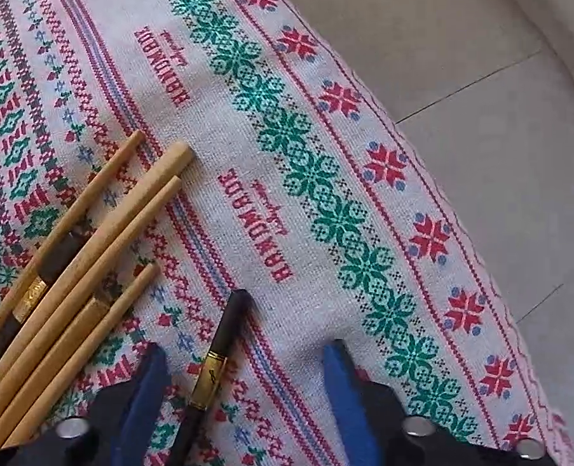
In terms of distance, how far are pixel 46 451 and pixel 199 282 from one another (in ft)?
0.245

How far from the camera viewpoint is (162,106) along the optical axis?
13.2 cm

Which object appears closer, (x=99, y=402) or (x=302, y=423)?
(x=99, y=402)

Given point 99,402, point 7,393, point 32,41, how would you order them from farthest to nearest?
point 32,41
point 7,393
point 99,402

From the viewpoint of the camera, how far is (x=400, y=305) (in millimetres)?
125

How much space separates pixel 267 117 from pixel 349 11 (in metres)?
0.464

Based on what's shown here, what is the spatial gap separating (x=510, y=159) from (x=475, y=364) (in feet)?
1.486

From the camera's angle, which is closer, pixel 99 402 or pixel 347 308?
pixel 99 402

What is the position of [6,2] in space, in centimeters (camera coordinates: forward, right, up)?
(14.2, -14.5, 12.9)

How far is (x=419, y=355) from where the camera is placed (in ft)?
0.402

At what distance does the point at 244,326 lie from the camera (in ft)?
0.406

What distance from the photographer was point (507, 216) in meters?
0.465

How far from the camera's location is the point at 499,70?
0.488 meters

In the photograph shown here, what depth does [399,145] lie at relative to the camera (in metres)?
0.136

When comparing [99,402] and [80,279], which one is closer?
[99,402]

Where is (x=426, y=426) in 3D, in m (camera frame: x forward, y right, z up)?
(0.073, 0.031, -0.041)

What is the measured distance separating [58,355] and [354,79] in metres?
0.151

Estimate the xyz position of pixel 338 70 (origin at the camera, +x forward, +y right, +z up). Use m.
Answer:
(0.139, 0.020, 0.062)

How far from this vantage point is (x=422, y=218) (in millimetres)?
128

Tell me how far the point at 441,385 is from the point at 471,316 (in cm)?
2.6

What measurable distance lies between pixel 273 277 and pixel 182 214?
0.120 feet

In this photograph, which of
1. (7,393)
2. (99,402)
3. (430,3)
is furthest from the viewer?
(430,3)

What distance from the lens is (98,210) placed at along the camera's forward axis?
0.419ft
